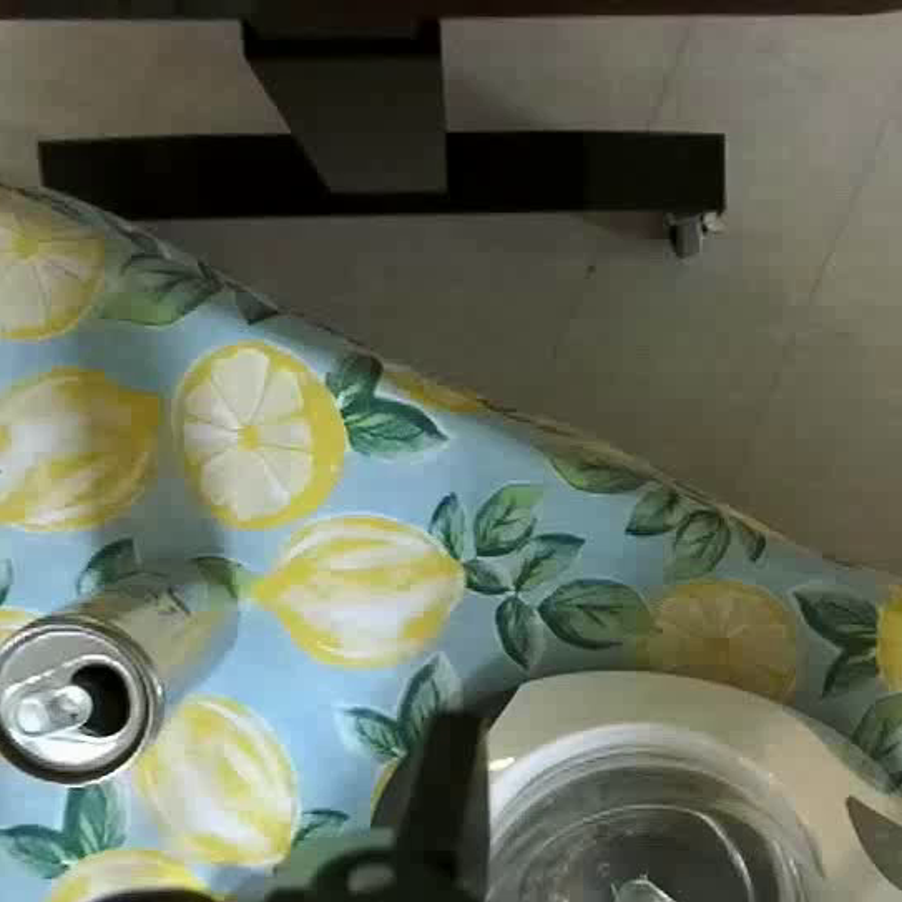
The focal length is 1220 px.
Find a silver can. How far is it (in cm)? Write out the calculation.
Position in the image: (92, 675)
Opposite edges: (83, 600), (150, 741)
Span in pixels = √((150 - 83)² + (741 - 600)²) = 156 px
True span ≈ 5.2 cm
Depth = focal length · true span / span in pixels = 1220 · 5.2 / 156 = 40.7 cm
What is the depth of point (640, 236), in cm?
128.8
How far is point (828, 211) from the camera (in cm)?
130.6
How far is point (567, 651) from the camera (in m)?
0.57
